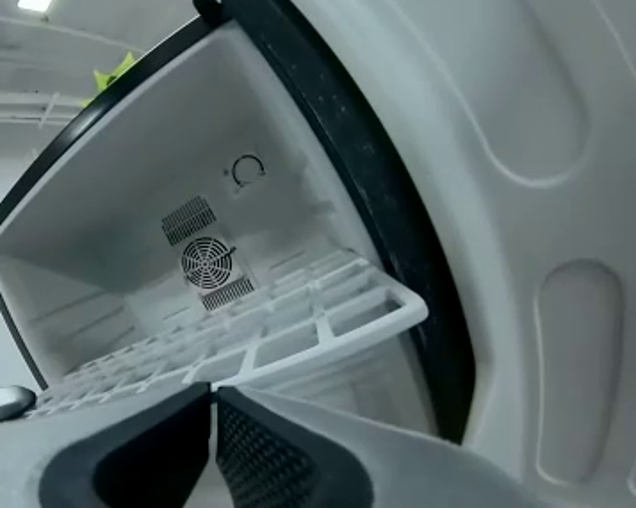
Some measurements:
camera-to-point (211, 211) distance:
14.7 inches.
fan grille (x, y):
(207, 264)
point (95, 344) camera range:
11.0 inches.
